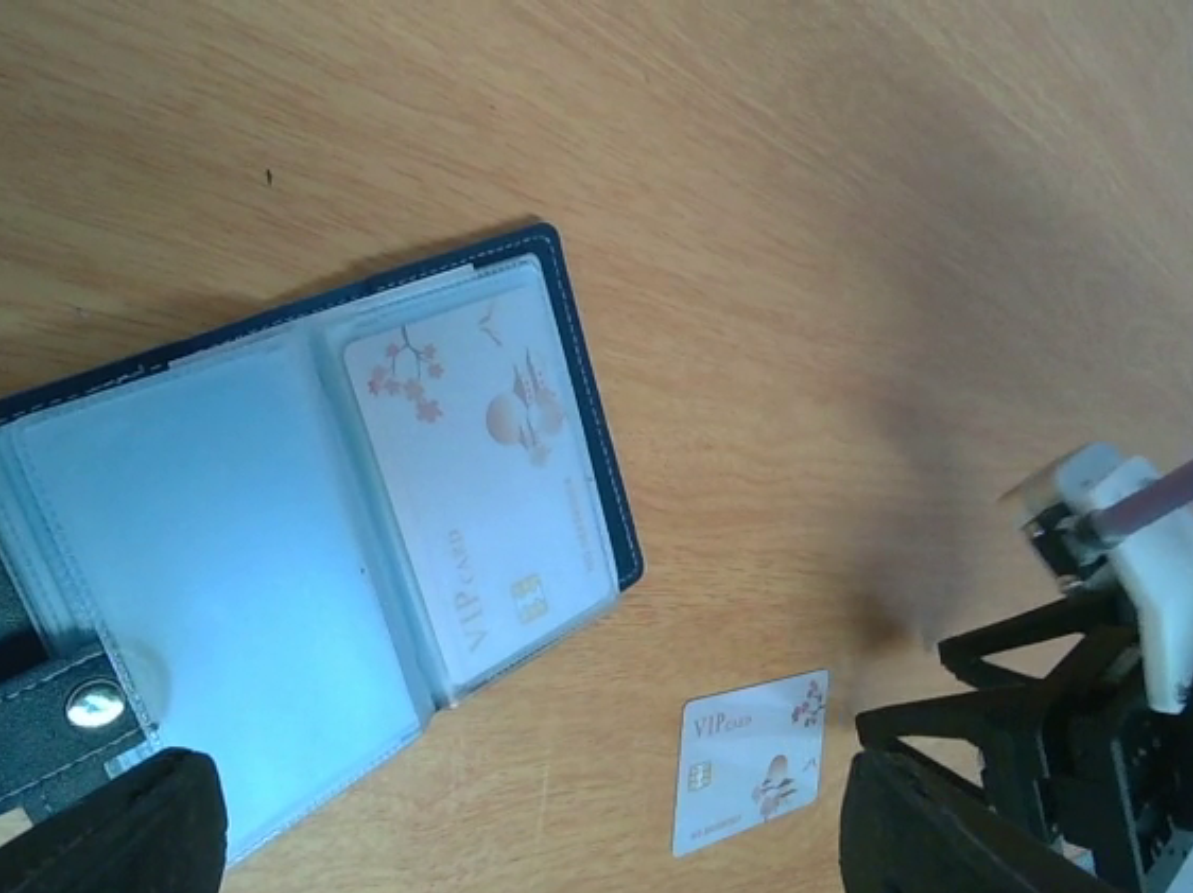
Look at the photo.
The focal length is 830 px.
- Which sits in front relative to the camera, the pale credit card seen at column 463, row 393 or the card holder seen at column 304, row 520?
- The card holder
